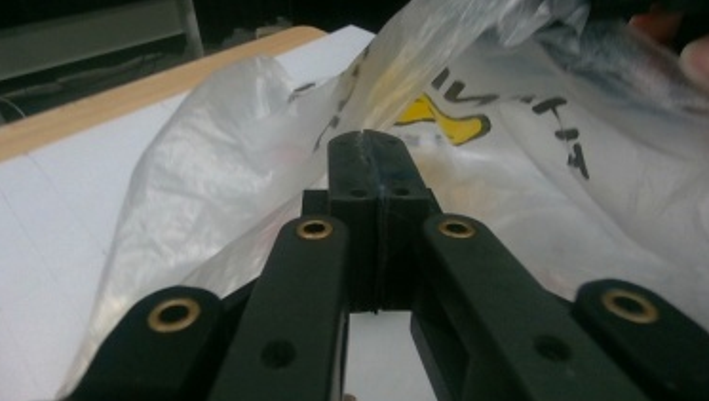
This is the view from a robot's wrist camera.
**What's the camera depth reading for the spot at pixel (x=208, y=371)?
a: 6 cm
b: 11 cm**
a

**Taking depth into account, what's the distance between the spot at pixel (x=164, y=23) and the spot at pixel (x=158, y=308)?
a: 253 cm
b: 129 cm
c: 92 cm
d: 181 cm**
d

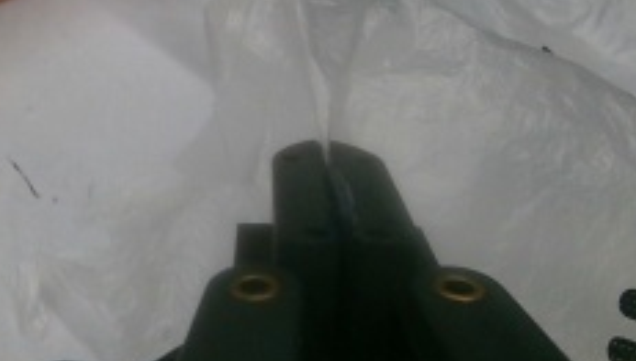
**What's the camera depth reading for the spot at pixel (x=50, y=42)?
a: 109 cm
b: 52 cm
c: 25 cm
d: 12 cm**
c

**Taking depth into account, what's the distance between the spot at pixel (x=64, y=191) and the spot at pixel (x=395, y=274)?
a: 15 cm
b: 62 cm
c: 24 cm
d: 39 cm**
a

